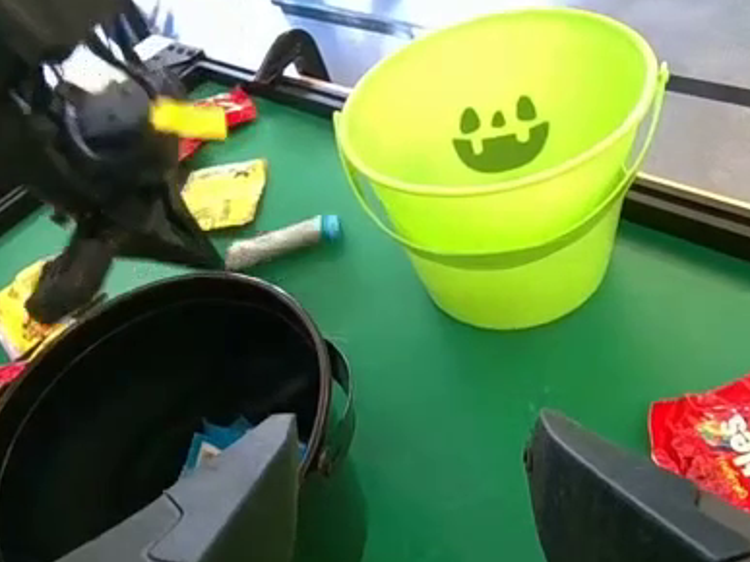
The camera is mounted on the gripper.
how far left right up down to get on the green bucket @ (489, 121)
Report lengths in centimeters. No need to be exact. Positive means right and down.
(7, -4)
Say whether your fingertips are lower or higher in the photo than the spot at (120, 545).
higher
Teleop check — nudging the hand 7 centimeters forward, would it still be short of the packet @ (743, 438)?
yep
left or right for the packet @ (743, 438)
right
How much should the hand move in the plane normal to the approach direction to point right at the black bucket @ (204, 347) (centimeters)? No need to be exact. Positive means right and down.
(-9, 6)
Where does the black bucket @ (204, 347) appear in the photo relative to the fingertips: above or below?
above
